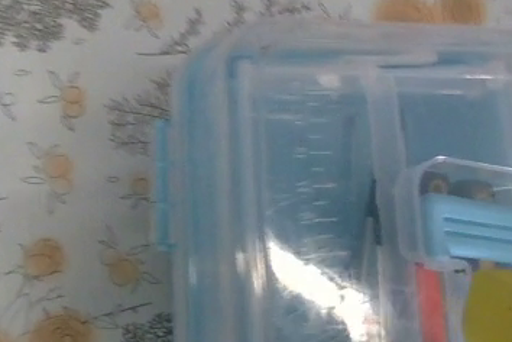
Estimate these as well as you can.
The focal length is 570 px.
Distance the end effector must still advance to come level with the blue handle seen at (495, 248)? -> around 2.8 inches
In which direction and by how much should the end effector translate sideways to align with the blue handle seen at (495, 248)? -> 3.7 inches to the right
